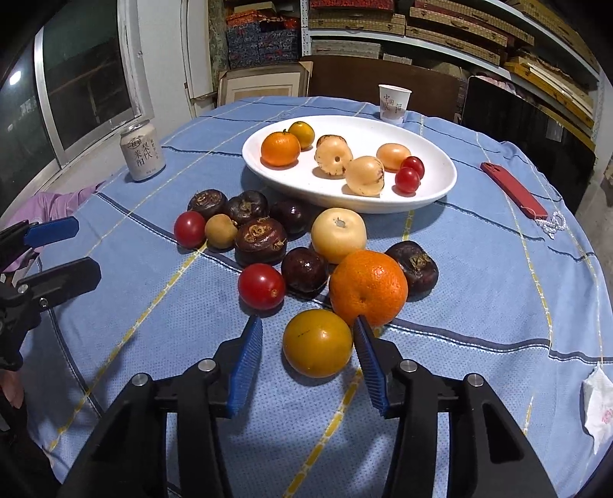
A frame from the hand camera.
What's the distance from my viewpoint to the point at (237, 80) (mm)? Tell me briefly.

1136 millimetres from the camera.

What's the length of the vector from the point at (312, 77) to the point at (237, 80) (mm)? Answer in a sentence.

It comes to 496 millimetres.

Does the point at (366, 195) or the point at (438, 82) sit farther from the camera? Answer in a sentence.

That would be the point at (438, 82).

Which one is more distant from the lens: the point at (312, 77) or the point at (484, 120)? Answer in a sentence.

The point at (312, 77), it's more distant.

What's the depth to the point at (254, 205) (mm)? Answer in a sentence.

The camera is 198 millimetres from the point at (254, 205).

